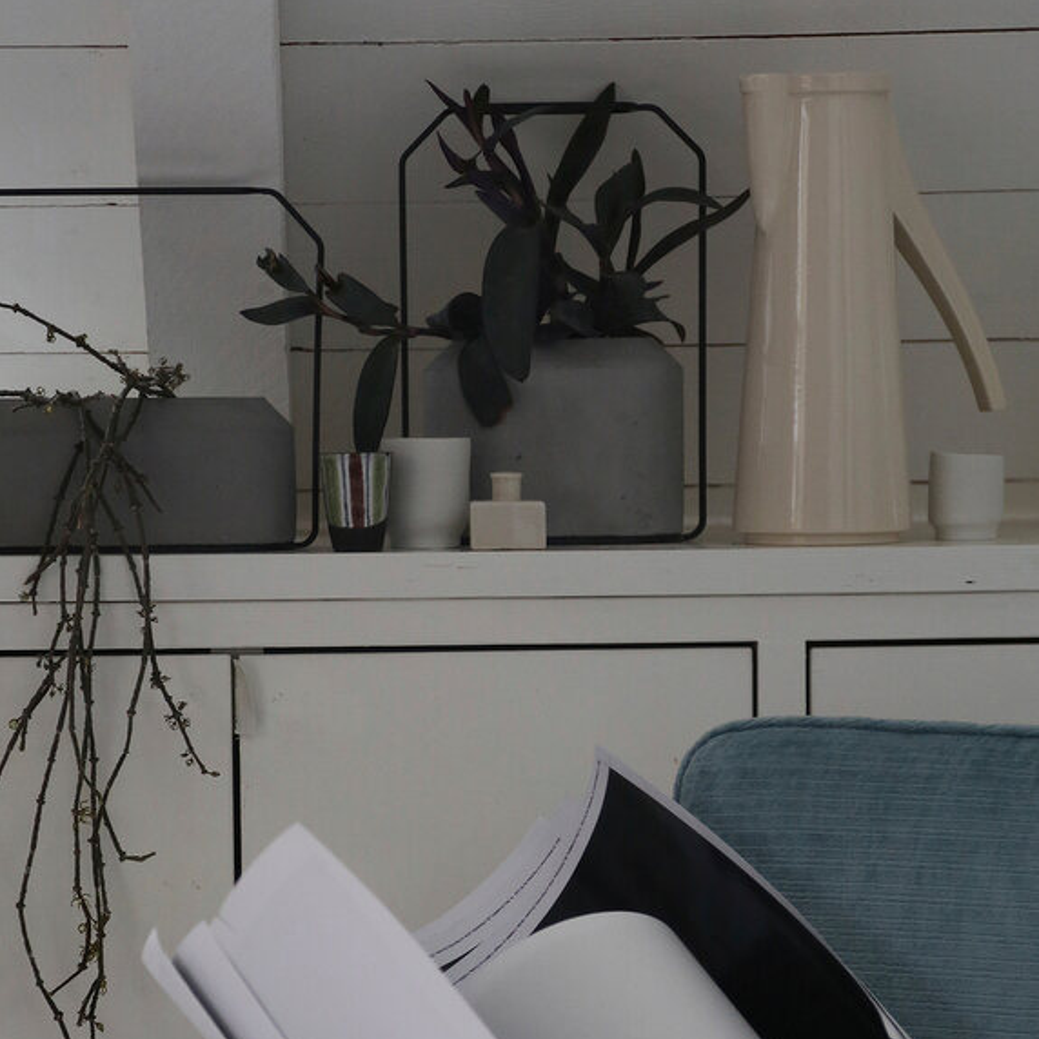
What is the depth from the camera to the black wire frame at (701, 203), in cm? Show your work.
Edge pixels: (613, 86), (613, 544)
True span across the view ≈ 30.0 cm
Span in pixels = 544 - 86 = 458 px
Focal length ≈ 5130 px
Depth = focal length · true span / span in pixels = 5130 · 30.0 / 458 = 336.0 cm
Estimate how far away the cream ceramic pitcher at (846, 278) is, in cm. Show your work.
Edge pixels: (867, 76), (858, 542)
True span across the view ≈ 29.8 cm
Span in pixels = √((867 - 858)² + (542 - 76)²) = 466 px
Depth = focal length · true span / span in pixels = 5130 · 29.8 / 466 = 328.1 cm
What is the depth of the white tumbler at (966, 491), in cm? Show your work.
Edge pixels: (966, 452), (966, 542)
True span across the view ≈ 5.8 cm
Span in pixels = 542 - 452 = 90 px
Depth = focal length · true span / span in pixels = 5130 · 5.8 / 90 = 330.6 cm
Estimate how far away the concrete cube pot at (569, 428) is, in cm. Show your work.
Edge pixels: (421, 428), (684, 428)
True span across the view ≈ 17.0 cm
Span in pixels = 684 - 421 = 263 px
Depth = focal length · true span / span in pixels = 5130 · 17.0 / 263 = 331.6 cm
